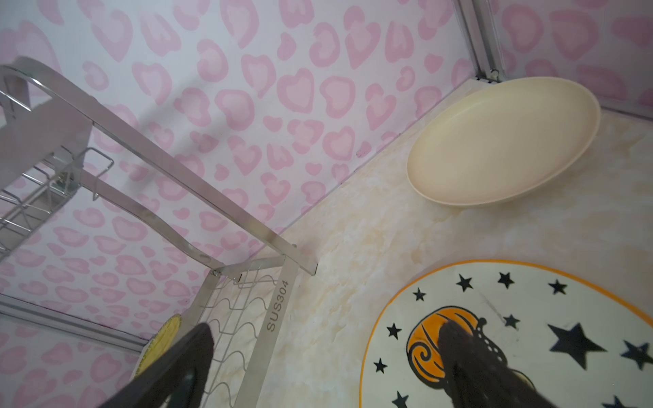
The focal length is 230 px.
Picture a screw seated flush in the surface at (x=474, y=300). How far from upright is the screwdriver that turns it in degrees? roughly 13 deg
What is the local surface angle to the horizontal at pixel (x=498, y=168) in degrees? roughly 1 deg
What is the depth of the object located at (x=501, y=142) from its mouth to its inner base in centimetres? roughly 2.6 centimeters
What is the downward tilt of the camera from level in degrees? roughly 31 deg
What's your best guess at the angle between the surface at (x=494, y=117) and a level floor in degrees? roughly 21 deg
